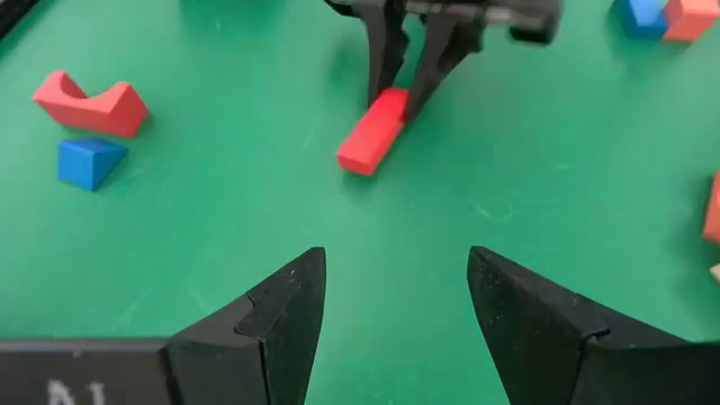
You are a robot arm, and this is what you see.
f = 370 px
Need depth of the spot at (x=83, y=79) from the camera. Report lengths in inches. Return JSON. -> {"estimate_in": 11.9}
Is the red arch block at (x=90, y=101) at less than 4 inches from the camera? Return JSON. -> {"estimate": false}
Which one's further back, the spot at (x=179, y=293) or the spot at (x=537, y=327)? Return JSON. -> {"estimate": "spot at (x=179, y=293)"}
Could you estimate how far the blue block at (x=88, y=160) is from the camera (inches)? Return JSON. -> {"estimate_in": 9.7}
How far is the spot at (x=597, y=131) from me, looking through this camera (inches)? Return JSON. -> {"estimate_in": 11.4}
